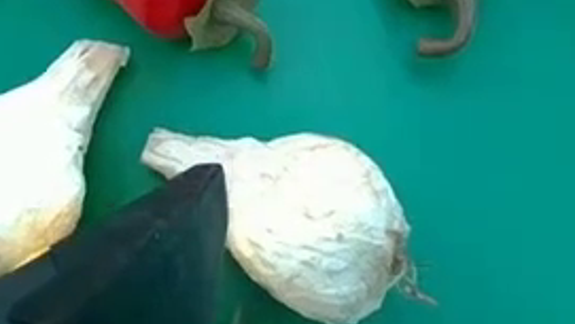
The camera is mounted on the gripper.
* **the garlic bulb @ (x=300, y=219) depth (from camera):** 6 in
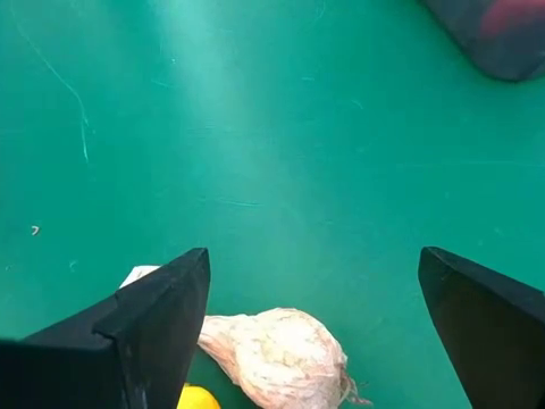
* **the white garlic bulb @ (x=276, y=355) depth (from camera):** 5 in
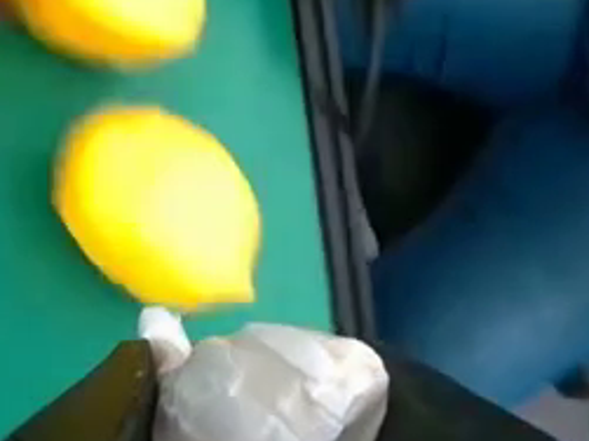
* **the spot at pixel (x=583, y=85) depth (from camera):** 26 in
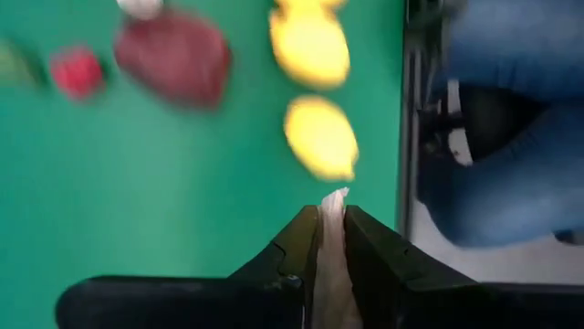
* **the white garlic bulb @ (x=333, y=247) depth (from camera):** 4 in
